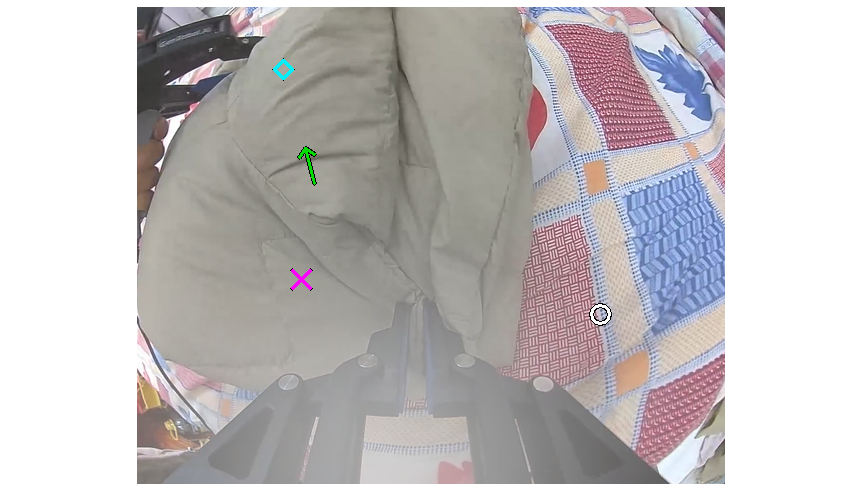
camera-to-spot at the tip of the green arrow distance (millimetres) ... 88
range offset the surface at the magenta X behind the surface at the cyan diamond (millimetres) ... 39
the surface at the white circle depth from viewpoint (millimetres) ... 108
